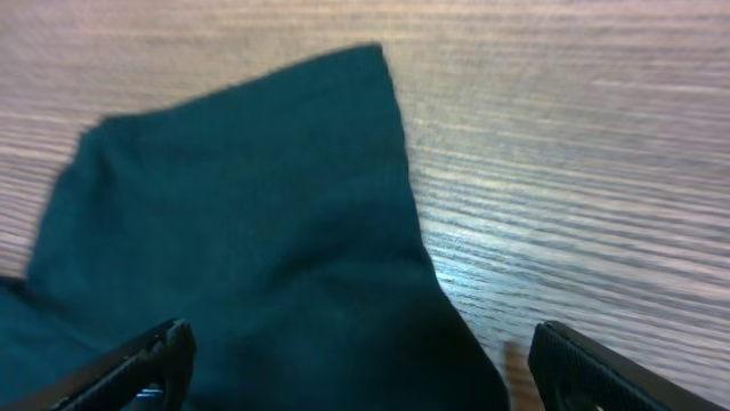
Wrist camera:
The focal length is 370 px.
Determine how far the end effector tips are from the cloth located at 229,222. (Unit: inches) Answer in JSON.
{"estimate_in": 3}
